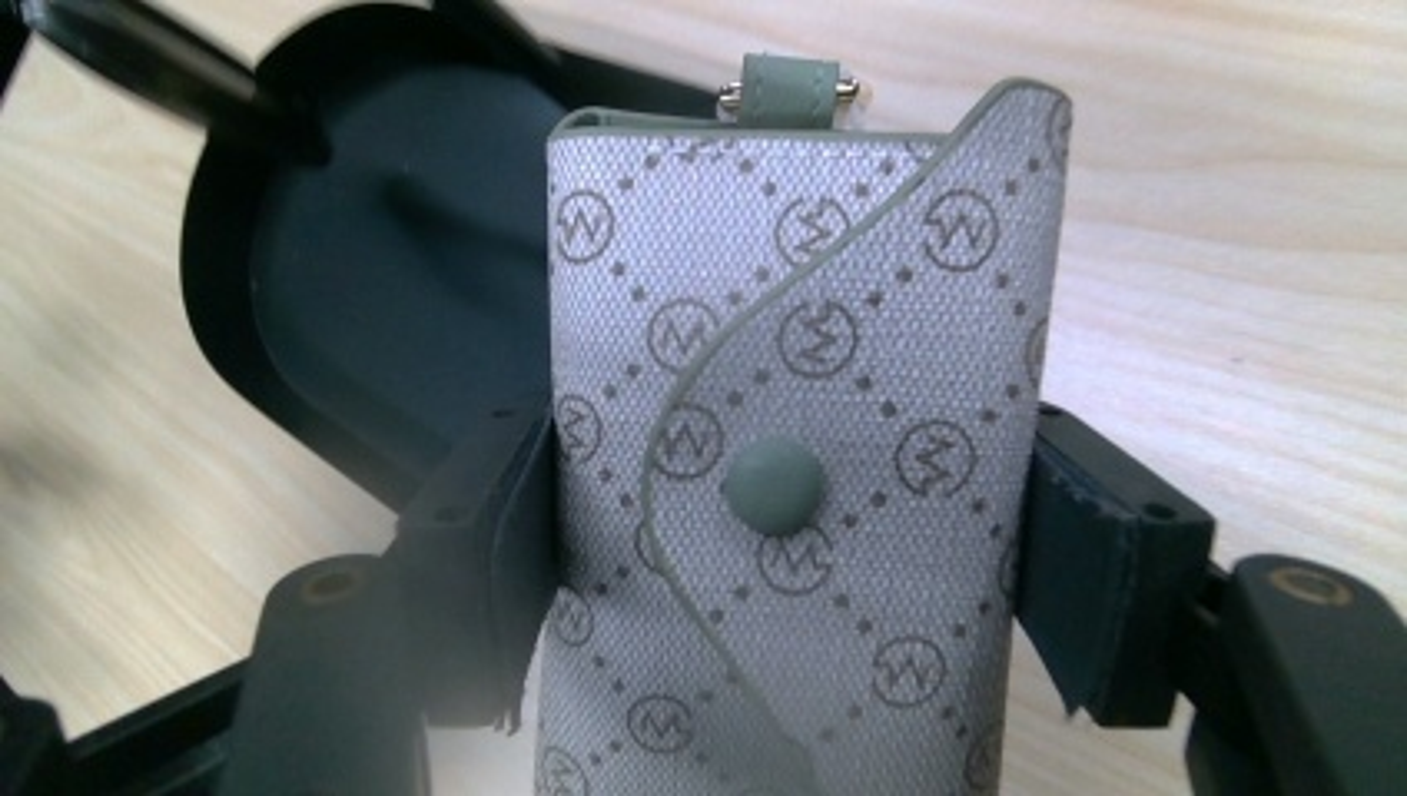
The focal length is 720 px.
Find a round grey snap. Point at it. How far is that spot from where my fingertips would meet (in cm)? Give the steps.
Where the fingertips would meet: pixel (759, 439), depth: about 11.2 cm
Round grey snap: pixel (771, 489), depth: about 7.7 cm
Ahead = object depth - fingertip depth = 7.7 - 11.2 = -3.5 cm
Right of the fingertips: about -0.1 cm
Down from the fingertips: about 0.3 cm
Straight-line distance = sqrt(ahead^2 + right^2 + down^2) = sqrt((-3.5)^2 + (-0.1)^2 + 0.3^2) = 3.5 cm
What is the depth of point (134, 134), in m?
0.343
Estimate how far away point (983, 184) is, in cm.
7.2
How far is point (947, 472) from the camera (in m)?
0.077
